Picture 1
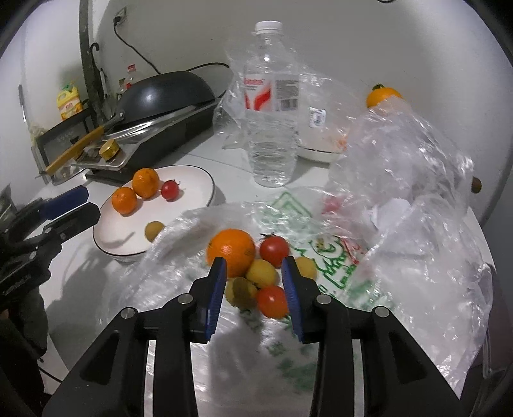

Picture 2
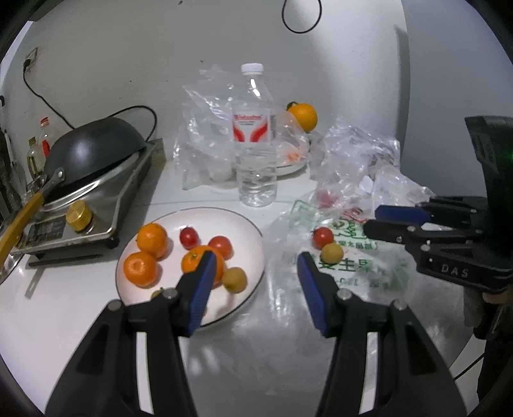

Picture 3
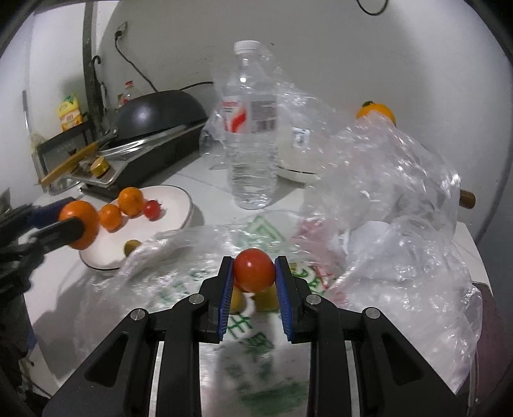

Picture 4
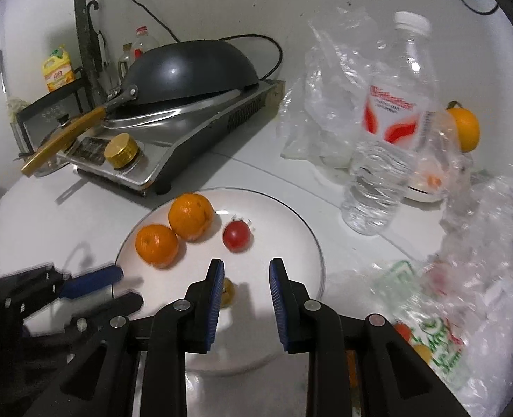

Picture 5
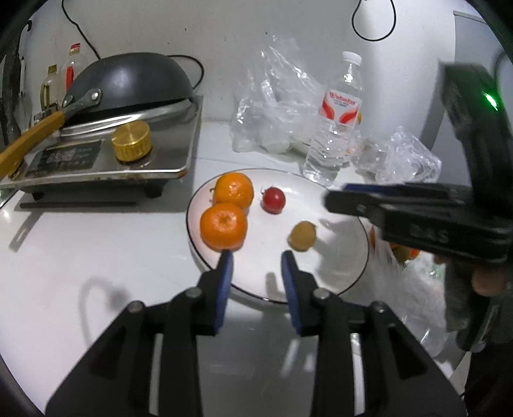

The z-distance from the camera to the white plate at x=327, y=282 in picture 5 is 14.8 cm.
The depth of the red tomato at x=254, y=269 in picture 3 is 10.7 cm.
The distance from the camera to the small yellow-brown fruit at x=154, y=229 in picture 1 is 18.5 cm.
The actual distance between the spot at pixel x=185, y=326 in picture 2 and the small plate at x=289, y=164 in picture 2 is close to 35.8 cm.
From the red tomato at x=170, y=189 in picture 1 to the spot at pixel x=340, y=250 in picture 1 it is 22.1 cm.
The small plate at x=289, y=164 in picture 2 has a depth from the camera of 38.0 cm.
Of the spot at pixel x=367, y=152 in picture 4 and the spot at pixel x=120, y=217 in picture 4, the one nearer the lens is the spot at pixel x=367, y=152 in picture 4.
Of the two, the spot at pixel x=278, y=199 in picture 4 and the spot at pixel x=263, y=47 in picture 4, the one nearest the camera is the spot at pixel x=278, y=199 in picture 4.
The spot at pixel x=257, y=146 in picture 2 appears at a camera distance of 27.0 cm.
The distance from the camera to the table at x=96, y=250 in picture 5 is 14.1 cm.
